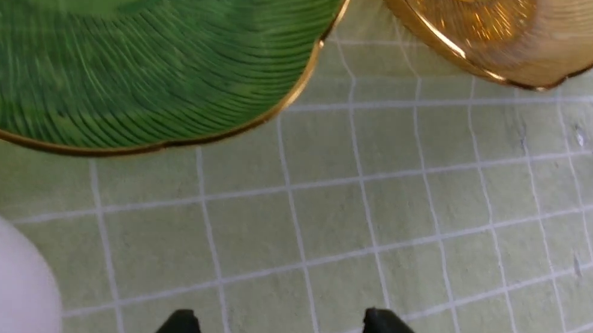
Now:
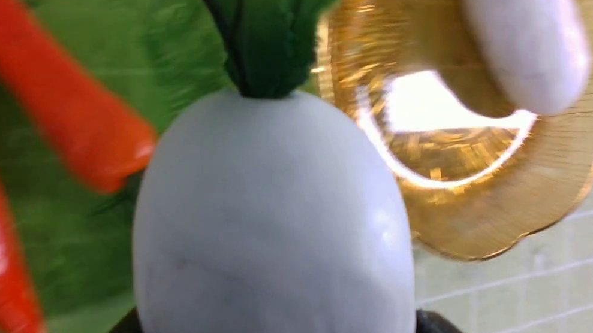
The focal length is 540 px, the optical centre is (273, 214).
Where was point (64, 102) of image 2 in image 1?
out of view
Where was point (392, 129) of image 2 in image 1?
out of view
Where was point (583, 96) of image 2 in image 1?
out of view
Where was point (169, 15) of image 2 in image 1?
out of view
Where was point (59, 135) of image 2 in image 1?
out of view
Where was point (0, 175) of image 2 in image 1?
out of view
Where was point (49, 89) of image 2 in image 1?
out of view
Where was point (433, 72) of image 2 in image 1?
out of view
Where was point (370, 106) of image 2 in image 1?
out of view
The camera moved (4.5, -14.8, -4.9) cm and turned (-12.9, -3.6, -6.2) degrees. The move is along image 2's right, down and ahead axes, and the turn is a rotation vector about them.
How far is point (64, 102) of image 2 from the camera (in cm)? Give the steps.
Match in image 1: out of view, so can't triangulate
Estimated depth ≈ 23.5 cm
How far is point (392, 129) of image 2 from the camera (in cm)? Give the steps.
Match in image 1: out of view, so can't triangulate
Estimated depth ≈ 33.9 cm
